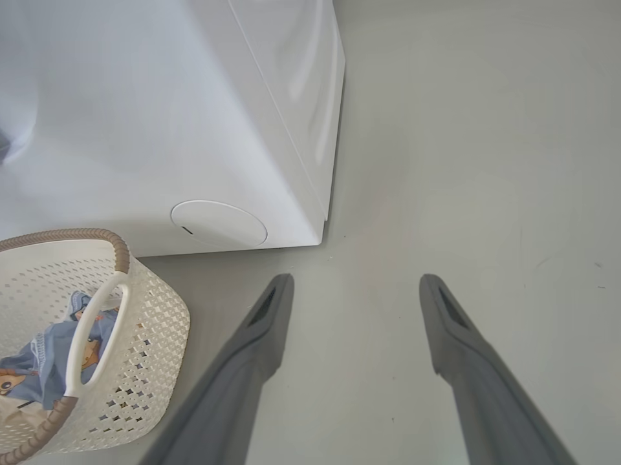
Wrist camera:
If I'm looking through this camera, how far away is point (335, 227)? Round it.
42 centimetres.
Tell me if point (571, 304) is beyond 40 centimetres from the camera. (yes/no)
No.
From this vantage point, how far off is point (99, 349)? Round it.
39 centimetres.
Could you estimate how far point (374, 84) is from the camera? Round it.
54 centimetres.
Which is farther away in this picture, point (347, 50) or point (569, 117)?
Point (347, 50).
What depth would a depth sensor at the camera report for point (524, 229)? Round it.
33 centimetres.
